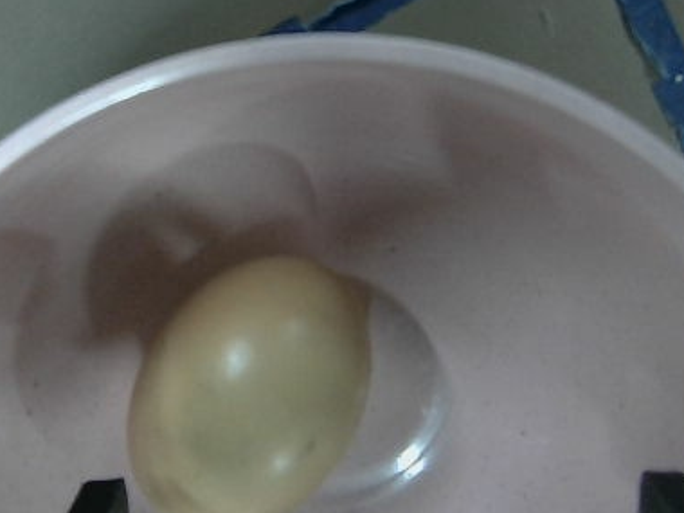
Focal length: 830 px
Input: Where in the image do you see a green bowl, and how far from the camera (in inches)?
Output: The camera can't see the green bowl from here.
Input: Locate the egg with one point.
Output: <249, 391>
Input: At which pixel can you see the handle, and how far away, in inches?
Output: This photo doesn't show any handle.
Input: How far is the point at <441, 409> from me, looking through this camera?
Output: 7.3 in
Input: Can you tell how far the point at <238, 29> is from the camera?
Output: 6.5 in
